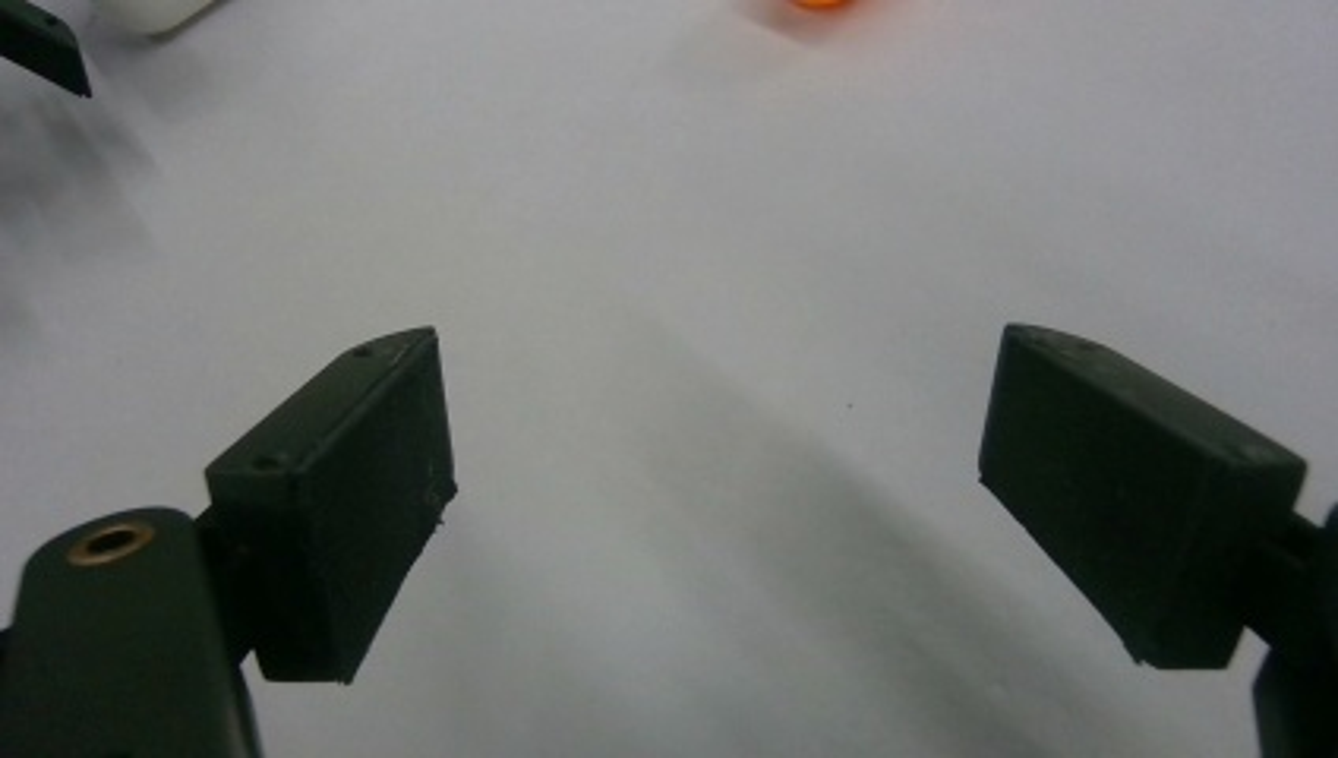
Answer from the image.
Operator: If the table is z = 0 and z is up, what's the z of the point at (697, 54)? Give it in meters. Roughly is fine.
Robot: 0.00 m.
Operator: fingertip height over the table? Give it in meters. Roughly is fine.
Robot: 0.04 m.
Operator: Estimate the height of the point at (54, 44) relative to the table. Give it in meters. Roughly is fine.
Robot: 0.04 m.
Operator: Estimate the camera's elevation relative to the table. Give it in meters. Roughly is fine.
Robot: 0.14 m.
